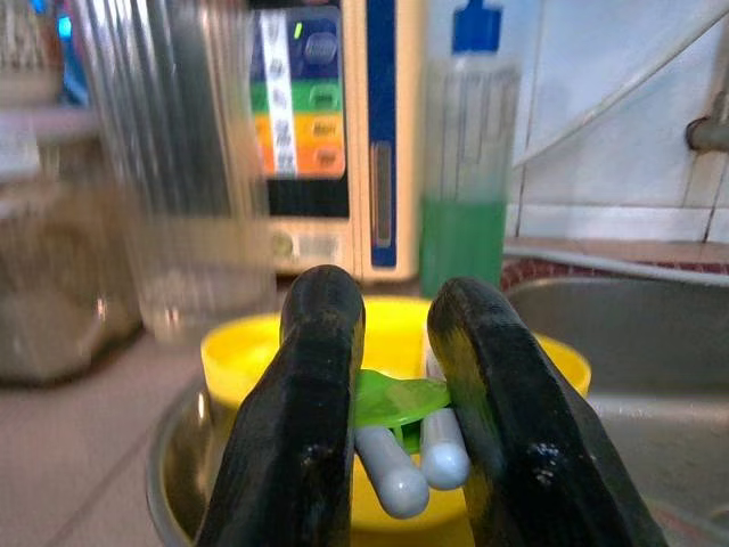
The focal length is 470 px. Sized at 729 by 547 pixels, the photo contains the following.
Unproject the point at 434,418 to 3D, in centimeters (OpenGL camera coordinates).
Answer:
(1.2, -2.6, -7.9)

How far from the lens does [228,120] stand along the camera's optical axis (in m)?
0.270

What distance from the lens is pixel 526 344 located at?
2.84 inches

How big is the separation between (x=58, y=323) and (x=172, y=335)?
2.52 inches

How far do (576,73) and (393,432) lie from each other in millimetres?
460

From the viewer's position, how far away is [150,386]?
0.258 m

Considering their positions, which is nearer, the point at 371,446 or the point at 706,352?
the point at 371,446

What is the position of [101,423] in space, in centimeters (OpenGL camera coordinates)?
(-13.4, -7.8, -23.0)

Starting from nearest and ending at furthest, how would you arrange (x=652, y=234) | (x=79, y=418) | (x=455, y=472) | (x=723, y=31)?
1. (x=455, y=472)
2. (x=79, y=418)
3. (x=723, y=31)
4. (x=652, y=234)

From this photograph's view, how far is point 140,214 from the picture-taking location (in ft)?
0.856

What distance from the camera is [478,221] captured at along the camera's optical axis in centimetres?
31.0

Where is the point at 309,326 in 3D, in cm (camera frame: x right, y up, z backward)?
(-1.0, -0.9, -7.6)

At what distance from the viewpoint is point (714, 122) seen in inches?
15.88

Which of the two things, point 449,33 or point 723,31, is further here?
point 723,31

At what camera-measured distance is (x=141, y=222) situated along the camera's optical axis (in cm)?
26.3

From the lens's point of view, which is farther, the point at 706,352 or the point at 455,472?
the point at 706,352

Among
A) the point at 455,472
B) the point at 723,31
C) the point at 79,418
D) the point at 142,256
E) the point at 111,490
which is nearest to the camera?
the point at 455,472

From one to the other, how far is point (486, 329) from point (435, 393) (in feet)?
0.059

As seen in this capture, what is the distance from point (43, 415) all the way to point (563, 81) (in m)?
0.484

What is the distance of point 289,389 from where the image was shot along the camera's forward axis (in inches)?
2.47

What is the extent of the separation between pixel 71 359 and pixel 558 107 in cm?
45.3

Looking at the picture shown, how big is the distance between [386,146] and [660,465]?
36.9 cm

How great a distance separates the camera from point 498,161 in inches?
11.66
